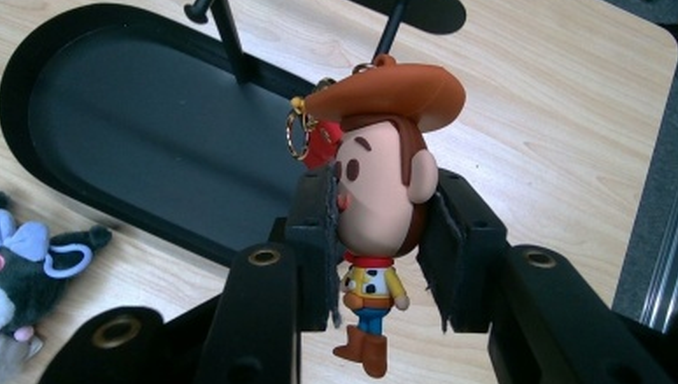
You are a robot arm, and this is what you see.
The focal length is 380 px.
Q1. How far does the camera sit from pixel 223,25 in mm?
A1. 238

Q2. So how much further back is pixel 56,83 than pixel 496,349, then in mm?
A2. 237

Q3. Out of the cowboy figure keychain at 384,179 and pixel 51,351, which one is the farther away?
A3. pixel 51,351

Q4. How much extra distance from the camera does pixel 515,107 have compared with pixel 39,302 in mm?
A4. 85

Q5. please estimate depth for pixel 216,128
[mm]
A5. 317

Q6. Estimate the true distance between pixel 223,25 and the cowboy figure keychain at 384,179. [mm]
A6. 197

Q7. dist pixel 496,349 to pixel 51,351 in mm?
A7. 338

